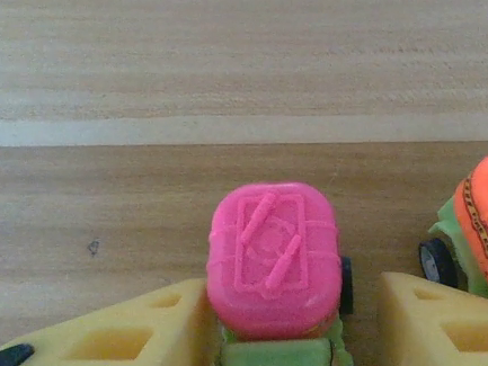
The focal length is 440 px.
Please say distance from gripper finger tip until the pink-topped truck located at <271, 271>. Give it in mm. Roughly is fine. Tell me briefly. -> 22 mm, roughly.
